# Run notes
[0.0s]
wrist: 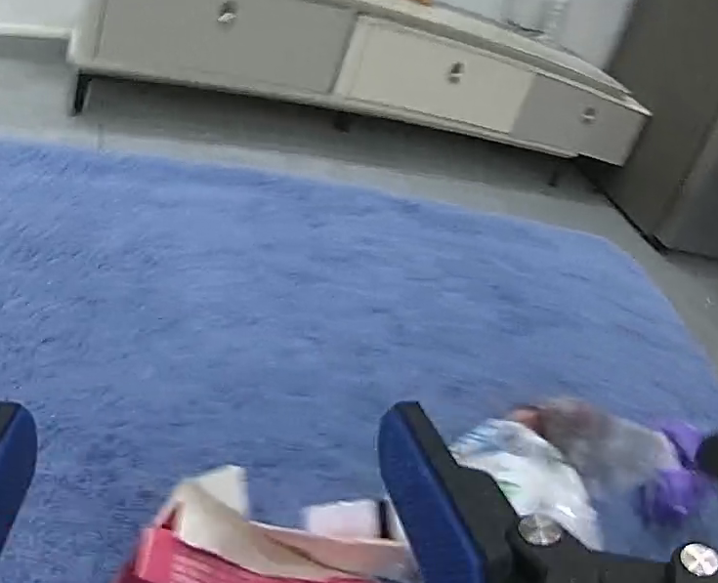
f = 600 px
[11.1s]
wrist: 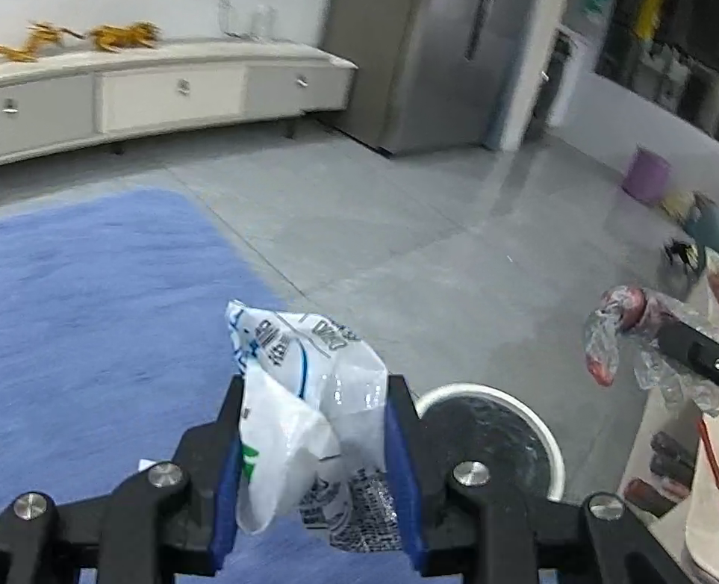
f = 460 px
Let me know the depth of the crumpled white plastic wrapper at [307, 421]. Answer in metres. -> 0.10 m.
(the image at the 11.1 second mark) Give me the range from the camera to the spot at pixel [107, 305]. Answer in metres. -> 0.35 m.
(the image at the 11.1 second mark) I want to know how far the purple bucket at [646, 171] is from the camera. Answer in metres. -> 2.81 m.
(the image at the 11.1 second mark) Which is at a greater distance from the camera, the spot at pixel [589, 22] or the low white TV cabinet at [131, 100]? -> The spot at pixel [589, 22].
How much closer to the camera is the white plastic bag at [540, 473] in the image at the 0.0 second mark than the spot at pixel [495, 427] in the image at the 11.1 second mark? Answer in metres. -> 0.50 m.
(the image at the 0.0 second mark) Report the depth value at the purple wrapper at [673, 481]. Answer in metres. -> 0.23 m.
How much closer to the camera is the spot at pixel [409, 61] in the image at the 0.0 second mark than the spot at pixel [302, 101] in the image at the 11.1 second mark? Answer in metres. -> 0.43 m.
